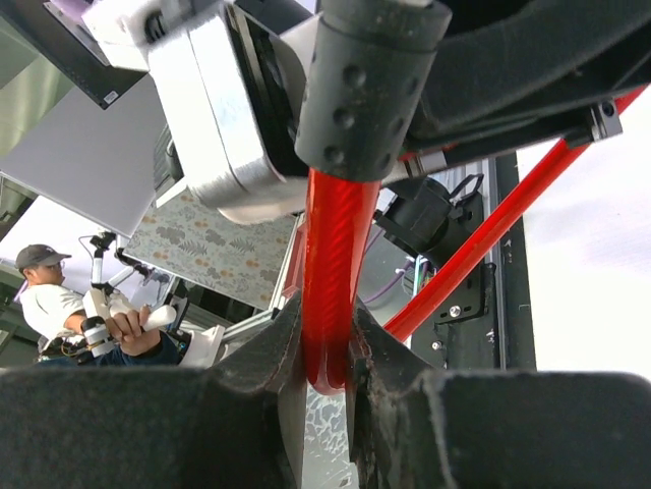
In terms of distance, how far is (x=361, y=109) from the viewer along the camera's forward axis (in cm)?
6.3

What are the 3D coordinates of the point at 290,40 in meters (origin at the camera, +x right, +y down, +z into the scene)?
(-0.012, -0.064, 0.121)

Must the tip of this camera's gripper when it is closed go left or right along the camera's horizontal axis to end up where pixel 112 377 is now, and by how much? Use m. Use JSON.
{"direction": "left", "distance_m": 0.018}

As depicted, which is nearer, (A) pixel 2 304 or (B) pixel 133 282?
(B) pixel 133 282

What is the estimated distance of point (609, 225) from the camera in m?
0.404

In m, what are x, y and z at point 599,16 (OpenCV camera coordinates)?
(0.066, -0.056, 0.096)

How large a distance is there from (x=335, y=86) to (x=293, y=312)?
7.1 cm

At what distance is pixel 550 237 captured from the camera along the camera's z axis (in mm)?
452

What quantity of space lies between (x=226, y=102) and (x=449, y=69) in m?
0.055

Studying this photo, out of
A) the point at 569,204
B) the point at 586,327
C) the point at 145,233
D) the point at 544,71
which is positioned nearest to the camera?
the point at 544,71

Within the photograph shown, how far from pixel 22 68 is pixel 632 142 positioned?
466.5 centimetres

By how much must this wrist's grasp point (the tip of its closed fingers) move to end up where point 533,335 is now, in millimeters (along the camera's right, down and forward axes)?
(215, 72, 265)

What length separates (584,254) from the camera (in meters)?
0.411

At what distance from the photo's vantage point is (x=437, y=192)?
466 mm

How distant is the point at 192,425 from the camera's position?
33 millimetres

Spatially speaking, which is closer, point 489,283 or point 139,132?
point 489,283

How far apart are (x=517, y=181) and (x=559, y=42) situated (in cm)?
48.4

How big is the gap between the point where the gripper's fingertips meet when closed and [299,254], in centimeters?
78.3

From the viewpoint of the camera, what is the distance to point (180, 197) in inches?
91.97

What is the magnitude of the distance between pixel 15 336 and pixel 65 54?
3.927 meters

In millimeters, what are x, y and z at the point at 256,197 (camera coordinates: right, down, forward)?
(-17, -12, 94)

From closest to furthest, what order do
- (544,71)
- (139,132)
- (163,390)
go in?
(163,390) → (544,71) → (139,132)

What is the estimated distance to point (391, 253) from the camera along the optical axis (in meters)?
0.676

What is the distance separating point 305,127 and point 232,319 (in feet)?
8.547

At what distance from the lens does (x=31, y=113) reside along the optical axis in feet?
11.932

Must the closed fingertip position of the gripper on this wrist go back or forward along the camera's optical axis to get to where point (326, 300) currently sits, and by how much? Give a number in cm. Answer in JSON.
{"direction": "back", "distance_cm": 5.9}

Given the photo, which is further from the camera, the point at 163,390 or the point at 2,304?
the point at 2,304
